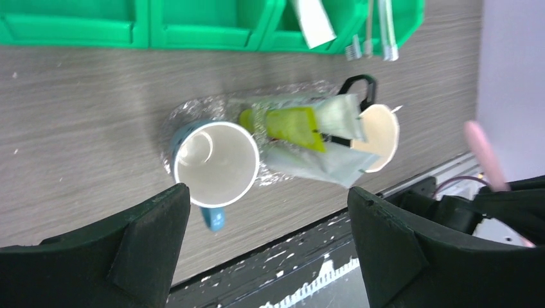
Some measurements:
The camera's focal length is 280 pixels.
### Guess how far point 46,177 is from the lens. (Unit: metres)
0.285 m

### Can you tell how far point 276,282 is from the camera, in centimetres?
45.3 cm

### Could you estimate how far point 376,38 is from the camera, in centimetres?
40.4 cm

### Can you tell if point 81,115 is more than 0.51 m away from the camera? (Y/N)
N

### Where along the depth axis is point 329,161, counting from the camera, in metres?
0.291 m

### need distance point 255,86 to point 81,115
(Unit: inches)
8.0 in

